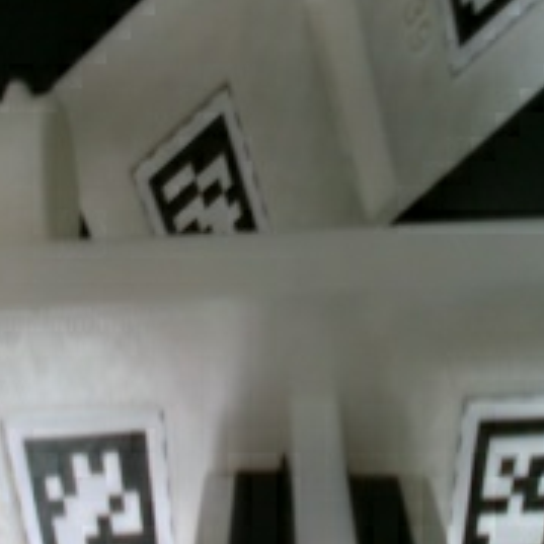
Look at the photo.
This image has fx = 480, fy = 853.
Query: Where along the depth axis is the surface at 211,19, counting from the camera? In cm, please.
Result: The distance from the camera to the surface at 211,19 is 10.9 centimeters.
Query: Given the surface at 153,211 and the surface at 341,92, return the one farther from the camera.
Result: Between the surface at 153,211 and the surface at 341,92, the greater distance from the camera belongs to the surface at 153,211.
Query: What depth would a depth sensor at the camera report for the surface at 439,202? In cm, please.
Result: The distance between the lens and the surface at 439,202 is 12.8 centimeters.
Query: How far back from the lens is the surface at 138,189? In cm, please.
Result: From where the picture was taken, the surface at 138,189 is about 11.5 centimeters away.
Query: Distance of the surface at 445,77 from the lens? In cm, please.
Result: From the lens, the surface at 445,77 is about 11.5 centimeters away.
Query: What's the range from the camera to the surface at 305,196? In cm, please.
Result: The photo places the surface at 305,196 at a depth of 11.9 centimeters.
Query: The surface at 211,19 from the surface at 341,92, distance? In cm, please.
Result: The surface at 211,19 and the surface at 341,92 sit about 3.3 centimeters from each other.
